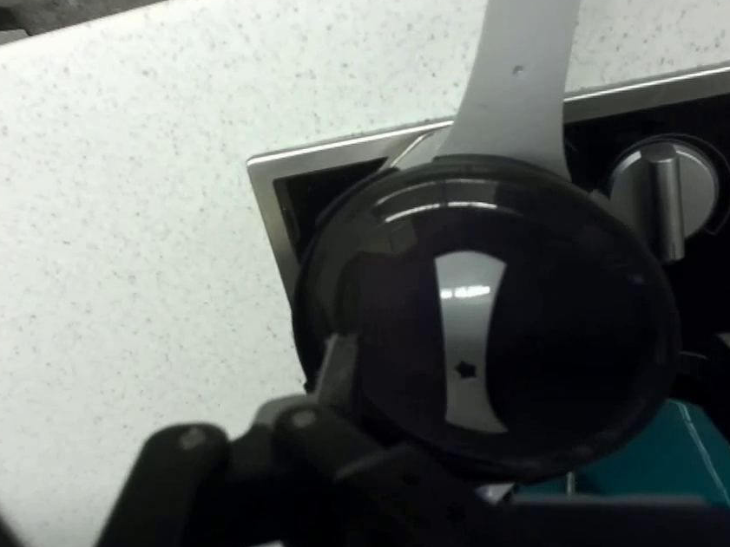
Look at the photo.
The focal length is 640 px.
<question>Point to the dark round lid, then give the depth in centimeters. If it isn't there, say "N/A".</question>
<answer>[571, 298], 17 cm</answer>
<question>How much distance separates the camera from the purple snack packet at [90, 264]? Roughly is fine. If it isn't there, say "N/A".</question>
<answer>N/A</answer>
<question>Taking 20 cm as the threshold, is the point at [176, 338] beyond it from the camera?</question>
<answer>Yes</answer>
